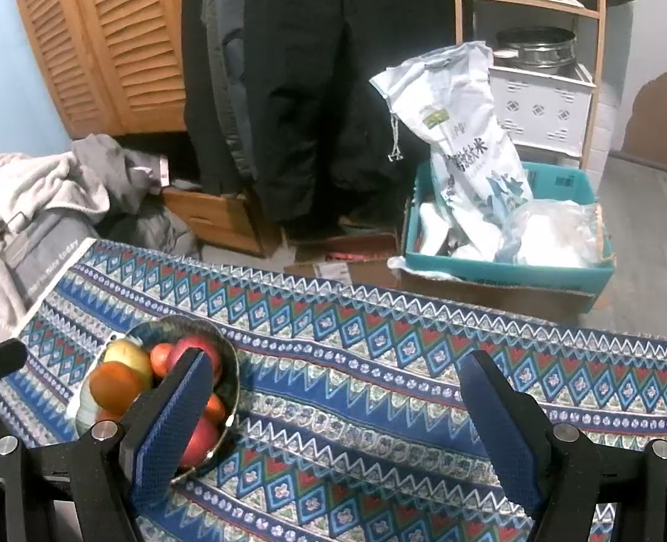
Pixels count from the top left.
please estimate depth for the white sack at 460,149
Report lengths in centimetres.
=> Somewhere near 54.3 centimetres.
Give the 3D distance separating the white sack at 460,149 and the surface at 223,152. Report lengths in centimetres.
=> I'd say 46.3 centimetres.
Is it more than 36 centimetres from the camera to the teal box at 505,267?
=> yes
Which is the far one, the surface at 209,142 or the surface at 442,116?
=> The surface at 209,142.
Depth to the surface at 223,152, please. Report lengths in centimetres.
=> Somewhere near 72.1 centimetres.
Determine whether the surface at 113,447 or the surface at 393,21 is closer to the camera.
=> The surface at 113,447 is closer.
